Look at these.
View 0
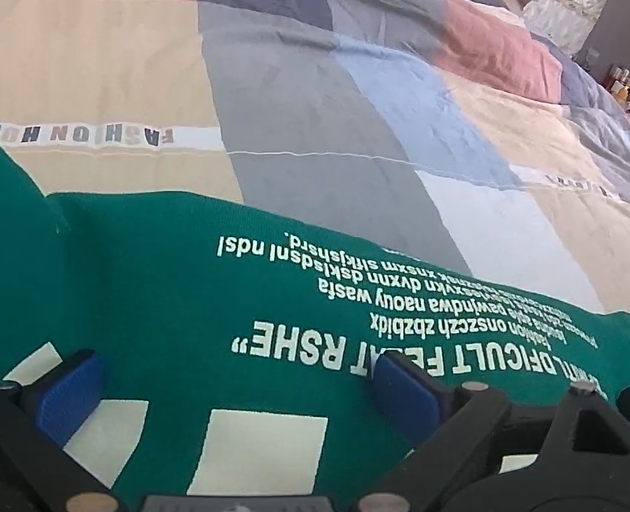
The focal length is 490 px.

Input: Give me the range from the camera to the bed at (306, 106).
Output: About 42.3 centimeters from the camera.
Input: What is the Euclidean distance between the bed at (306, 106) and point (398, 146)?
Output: roughly 8.8 centimeters
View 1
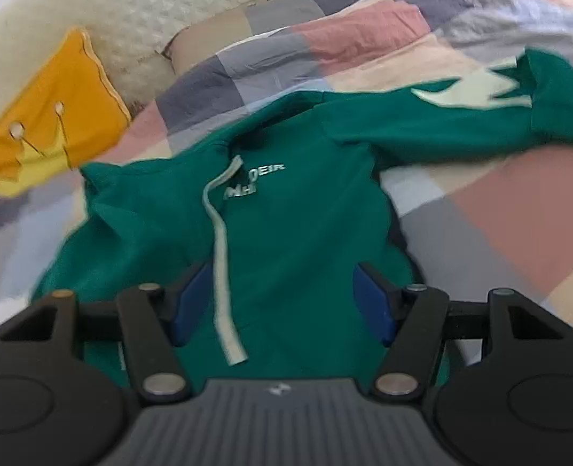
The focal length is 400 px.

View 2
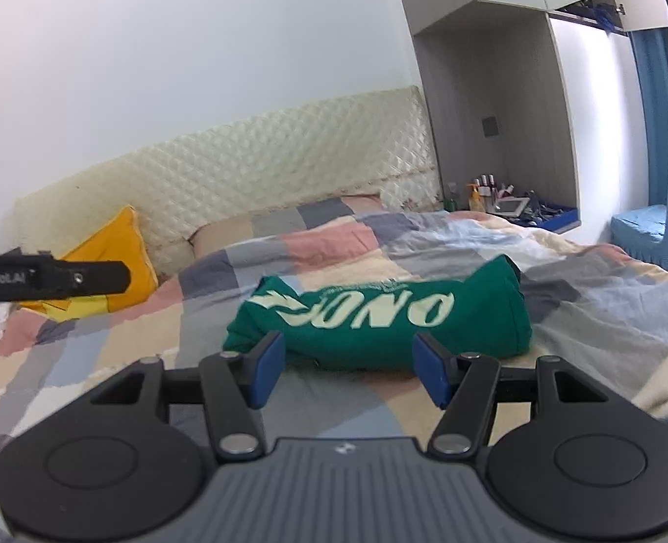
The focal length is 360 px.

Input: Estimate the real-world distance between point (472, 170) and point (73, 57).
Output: 182.0 centimeters or so.
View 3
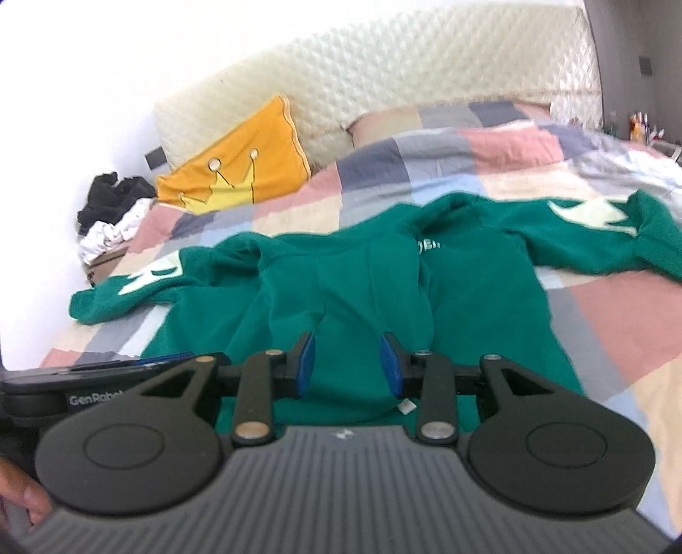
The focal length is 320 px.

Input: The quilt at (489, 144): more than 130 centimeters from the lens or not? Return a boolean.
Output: False
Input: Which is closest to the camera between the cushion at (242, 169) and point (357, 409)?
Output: That would be point (357, 409).
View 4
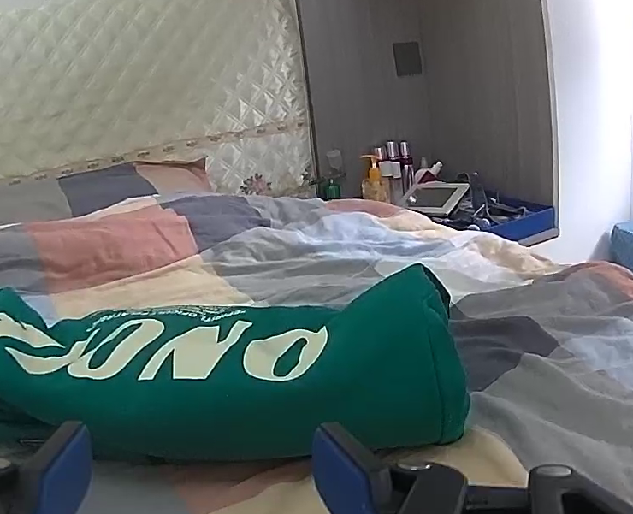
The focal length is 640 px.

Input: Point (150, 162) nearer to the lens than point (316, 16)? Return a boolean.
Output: True
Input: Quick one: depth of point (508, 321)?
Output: Roughly 61.6 centimeters from the viewpoint.
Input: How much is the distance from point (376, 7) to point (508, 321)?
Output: It's about 119.1 centimeters.
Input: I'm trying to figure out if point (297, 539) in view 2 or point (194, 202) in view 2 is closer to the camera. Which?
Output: Point (297, 539) in view 2 is nearer.
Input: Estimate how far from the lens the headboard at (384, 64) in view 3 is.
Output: It's about 87.5 centimeters away.
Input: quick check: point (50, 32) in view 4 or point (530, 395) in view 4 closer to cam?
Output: Pretty sure it's point (530, 395) in view 4.
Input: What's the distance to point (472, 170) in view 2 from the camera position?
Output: 148.7 centimeters from the camera.
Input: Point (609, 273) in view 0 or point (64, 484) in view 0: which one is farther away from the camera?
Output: Point (609, 273) in view 0 is the more distant one.
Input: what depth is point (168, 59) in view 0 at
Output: Close to 40.5 centimeters.
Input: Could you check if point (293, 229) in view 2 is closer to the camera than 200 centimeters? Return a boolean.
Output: True
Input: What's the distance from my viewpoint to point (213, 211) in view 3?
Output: The camera is 89.6 centimeters from point (213, 211) in view 3.
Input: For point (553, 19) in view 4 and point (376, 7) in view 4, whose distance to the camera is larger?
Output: Point (376, 7) in view 4 is the more distant one.
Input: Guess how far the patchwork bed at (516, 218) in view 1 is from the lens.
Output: I'd say 33.8 centimeters.
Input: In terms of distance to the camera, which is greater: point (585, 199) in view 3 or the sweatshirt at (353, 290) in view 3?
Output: It would be point (585, 199) in view 3.
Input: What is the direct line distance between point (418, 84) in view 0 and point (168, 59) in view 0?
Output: ~30.0 centimeters
